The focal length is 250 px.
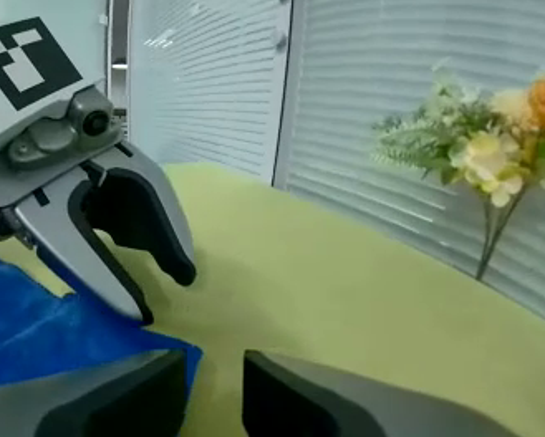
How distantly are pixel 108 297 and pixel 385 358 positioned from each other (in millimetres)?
172

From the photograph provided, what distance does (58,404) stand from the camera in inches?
1.63

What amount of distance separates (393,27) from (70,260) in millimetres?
443

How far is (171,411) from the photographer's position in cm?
8.1

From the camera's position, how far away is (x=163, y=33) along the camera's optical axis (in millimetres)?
757

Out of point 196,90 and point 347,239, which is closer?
point 347,239

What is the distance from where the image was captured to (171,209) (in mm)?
155

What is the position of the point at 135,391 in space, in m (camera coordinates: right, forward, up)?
(-0.041, 0.060, -0.055)

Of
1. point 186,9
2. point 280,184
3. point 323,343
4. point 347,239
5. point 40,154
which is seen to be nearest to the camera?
point 40,154

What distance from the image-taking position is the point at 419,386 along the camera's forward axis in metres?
0.129

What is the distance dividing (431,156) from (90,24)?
2309 mm

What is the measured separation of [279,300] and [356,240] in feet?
0.532

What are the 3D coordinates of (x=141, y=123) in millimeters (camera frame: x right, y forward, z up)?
(-601, 1036, 465)

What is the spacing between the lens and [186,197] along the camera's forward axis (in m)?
0.361

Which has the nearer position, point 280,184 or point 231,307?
point 231,307

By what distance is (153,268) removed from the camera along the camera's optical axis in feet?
0.620

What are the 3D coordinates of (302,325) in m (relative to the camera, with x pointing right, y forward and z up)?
(0.022, 0.166, -0.073)

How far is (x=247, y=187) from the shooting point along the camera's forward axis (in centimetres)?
44.9

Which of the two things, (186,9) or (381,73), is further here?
(186,9)

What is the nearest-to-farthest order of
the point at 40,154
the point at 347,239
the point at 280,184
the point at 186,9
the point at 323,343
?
1. the point at 40,154
2. the point at 323,343
3. the point at 347,239
4. the point at 280,184
5. the point at 186,9

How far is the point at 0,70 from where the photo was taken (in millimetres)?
67

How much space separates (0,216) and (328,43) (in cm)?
46.9
